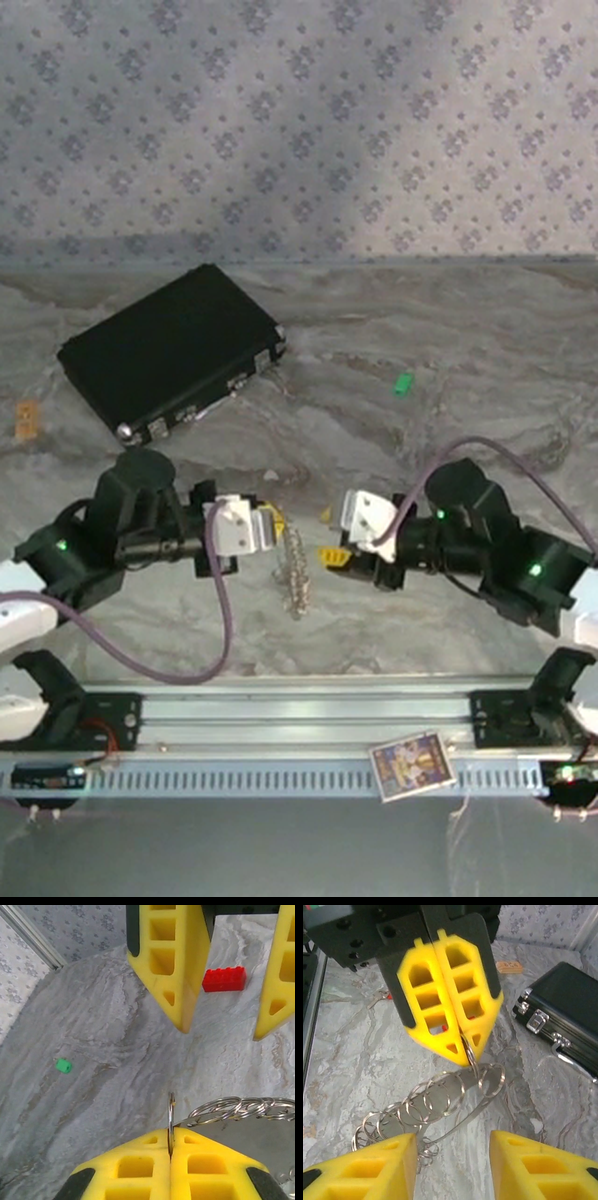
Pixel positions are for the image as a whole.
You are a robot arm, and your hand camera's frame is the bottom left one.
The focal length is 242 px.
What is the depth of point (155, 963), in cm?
10.2
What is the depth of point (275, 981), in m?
0.085
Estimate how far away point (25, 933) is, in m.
0.722
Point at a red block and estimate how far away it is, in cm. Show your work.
Pixel: (224, 979)
Opposite edges: (223, 968), (224, 991)
Size in pixels = √((224 − 223)² + (991 − 968)²) = 23 px
Real size ≈ 3.5 cm
Depth = focal length × real size / size in pixels = 242 × 3.5 / 23 = 36.8 cm
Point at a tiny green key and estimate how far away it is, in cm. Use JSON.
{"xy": [63, 1066], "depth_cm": 44.6}
